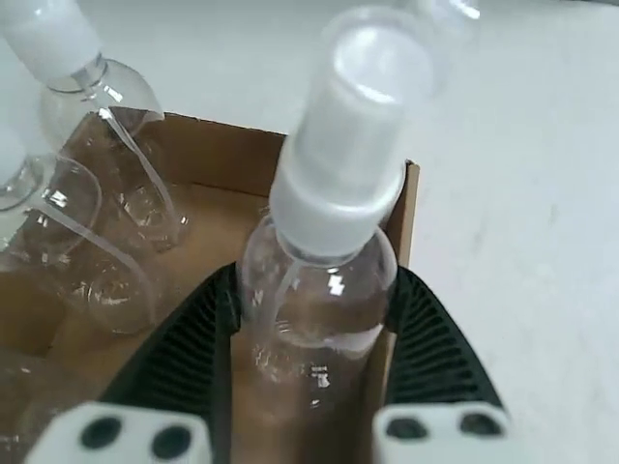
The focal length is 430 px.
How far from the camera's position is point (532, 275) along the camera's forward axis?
0.229 metres

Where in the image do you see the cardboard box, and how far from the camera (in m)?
(218, 155), 0.228 m

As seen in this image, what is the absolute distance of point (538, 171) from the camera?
0.263 meters

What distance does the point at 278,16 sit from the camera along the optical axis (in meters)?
0.329

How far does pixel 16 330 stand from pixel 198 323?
0.122 meters

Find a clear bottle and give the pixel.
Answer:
(319, 319)

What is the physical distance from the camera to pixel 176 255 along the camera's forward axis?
0.757ft

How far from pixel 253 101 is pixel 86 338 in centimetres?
17.1

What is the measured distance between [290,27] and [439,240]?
0.197 meters

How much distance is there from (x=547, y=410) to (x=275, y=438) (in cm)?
12.2

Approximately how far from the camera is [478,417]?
0.079 meters

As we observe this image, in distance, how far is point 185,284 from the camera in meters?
0.222

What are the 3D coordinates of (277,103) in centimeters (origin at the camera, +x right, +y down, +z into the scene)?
(-2.8, -8.4, 28.5)

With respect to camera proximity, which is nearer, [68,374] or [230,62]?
[68,374]

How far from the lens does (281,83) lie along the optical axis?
29.4 centimetres

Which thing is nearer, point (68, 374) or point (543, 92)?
point (68, 374)

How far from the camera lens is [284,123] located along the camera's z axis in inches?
10.90

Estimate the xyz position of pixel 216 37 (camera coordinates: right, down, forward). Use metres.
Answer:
(-0.075, -0.141, 0.316)
